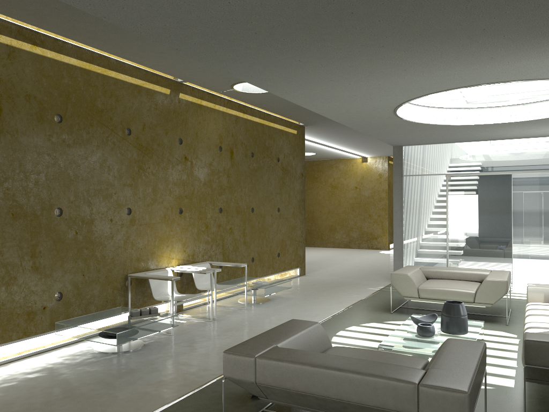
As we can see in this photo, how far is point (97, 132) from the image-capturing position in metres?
5.53

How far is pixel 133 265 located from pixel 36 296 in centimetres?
136

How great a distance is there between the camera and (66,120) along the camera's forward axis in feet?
17.0

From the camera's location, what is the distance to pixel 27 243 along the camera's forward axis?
15.6ft

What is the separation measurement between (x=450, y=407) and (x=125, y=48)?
4.83m

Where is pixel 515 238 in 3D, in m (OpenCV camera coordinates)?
(4.23, 0.58, 8.34)

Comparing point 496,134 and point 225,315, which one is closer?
point 225,315

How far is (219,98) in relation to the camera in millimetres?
7702

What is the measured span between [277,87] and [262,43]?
1269mm

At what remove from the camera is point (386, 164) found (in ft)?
54.7

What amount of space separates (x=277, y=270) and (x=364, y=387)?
6.84 metres

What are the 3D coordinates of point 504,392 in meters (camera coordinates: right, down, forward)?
(1.85, 1.50, 3.82)

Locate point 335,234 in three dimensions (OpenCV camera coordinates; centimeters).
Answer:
(227, 104, 1757)

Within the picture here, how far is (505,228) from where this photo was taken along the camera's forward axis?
842 centimetres

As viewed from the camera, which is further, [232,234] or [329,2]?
[232,234]

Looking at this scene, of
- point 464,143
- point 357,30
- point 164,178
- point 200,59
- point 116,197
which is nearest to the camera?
point 357,30

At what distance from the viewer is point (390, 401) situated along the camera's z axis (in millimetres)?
2523

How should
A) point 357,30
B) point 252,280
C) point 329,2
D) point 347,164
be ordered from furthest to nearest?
1. point 347,164
2. point 252,280
3. point 357,30
4. point 329,2

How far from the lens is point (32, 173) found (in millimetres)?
4812

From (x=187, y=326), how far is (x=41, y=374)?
1985mm

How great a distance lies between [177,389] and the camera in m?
3.90

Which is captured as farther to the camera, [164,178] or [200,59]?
[164,178]

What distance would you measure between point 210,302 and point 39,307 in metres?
2.10
